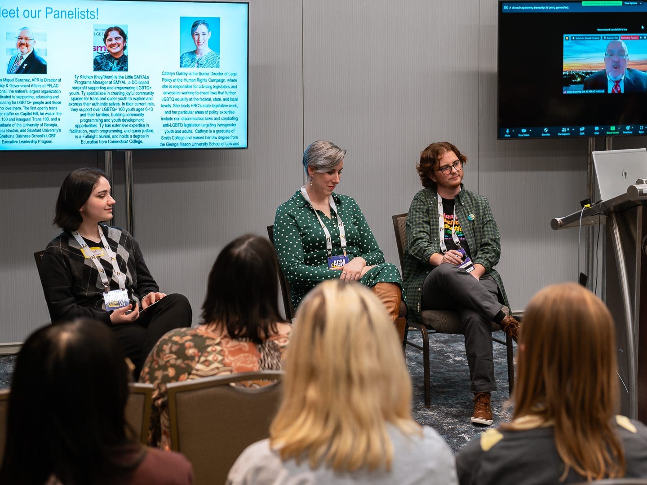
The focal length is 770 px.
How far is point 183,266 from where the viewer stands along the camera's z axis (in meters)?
4.93

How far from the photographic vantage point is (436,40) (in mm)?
5104

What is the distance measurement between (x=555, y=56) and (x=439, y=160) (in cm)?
143

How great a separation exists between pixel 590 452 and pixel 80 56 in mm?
3721

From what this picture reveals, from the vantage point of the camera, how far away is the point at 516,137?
4950 millimetres

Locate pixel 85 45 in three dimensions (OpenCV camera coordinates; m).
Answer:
(-1.34, -1.11, 4.31)

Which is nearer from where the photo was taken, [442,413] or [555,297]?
[555,297]

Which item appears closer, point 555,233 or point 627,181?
point 627,181

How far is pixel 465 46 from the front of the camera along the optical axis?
203 inches

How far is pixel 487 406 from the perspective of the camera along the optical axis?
3512 mm

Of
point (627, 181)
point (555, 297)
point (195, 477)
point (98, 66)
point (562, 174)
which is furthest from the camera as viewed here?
point (562, 174)

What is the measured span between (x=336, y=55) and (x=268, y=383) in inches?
137

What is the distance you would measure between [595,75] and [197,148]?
2580 millimetres

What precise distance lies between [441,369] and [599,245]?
199 cm

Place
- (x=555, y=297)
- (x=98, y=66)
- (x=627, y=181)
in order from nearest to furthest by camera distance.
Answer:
(x=555, y=297)
(x=627, y=181)
(x=98, y=66)

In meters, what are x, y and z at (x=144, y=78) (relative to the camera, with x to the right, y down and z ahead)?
(-1.03, -0.95, 4.42)

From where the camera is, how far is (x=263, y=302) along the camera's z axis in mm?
1983

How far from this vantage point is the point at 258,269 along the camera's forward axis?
1.97m

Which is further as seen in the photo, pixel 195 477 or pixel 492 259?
pixel 492 259

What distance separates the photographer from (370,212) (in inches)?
203

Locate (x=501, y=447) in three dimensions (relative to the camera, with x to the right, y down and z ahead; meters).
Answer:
(0.34, 0.39, 1.46)

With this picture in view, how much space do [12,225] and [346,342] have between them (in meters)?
3.91

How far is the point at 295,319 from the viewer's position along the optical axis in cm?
135
